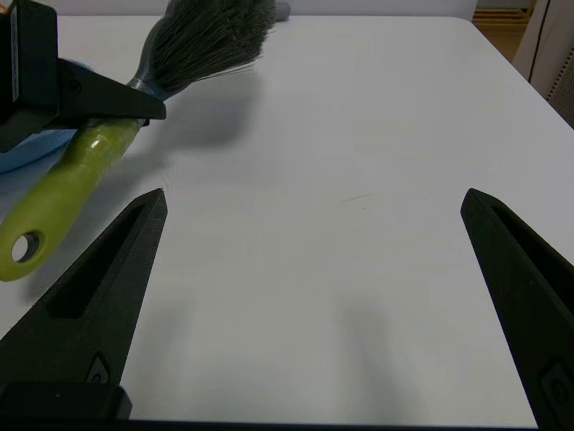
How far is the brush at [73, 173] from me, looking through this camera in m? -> 0.206 m
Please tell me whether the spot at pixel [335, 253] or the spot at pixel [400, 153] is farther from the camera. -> The spot at pixel [400, 153]
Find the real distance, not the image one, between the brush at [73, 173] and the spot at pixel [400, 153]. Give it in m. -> 0.243 m
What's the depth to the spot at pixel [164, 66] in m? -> 0.264 m
